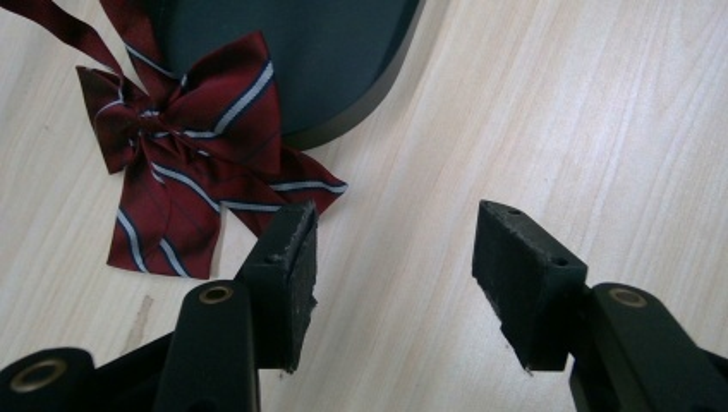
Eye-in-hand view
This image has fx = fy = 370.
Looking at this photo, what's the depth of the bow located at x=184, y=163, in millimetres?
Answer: ~191 mm
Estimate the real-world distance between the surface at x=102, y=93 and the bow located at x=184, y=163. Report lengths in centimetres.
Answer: ~6.2 cm
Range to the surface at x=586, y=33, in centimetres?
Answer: ~19.9 cm
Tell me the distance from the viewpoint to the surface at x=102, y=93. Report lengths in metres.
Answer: ~0.197 m
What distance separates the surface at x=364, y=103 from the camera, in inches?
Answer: ~7.4 in
